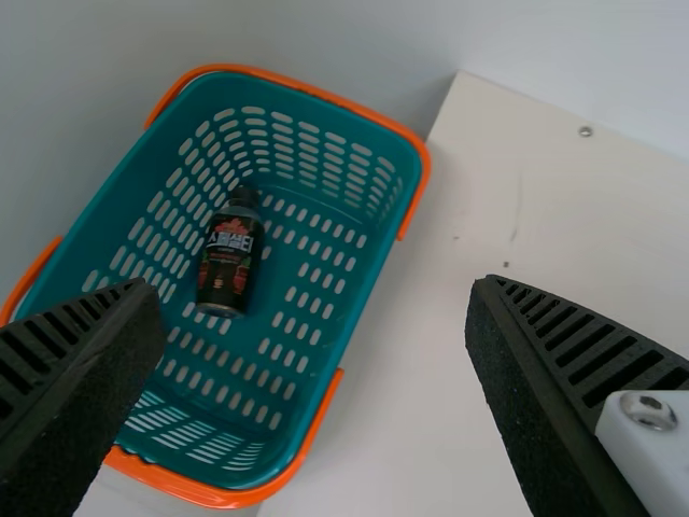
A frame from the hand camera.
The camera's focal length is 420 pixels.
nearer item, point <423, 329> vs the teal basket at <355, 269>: Point <423, 329>.
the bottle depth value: 50.3 cm.
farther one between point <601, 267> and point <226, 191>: Point <226, 191>.
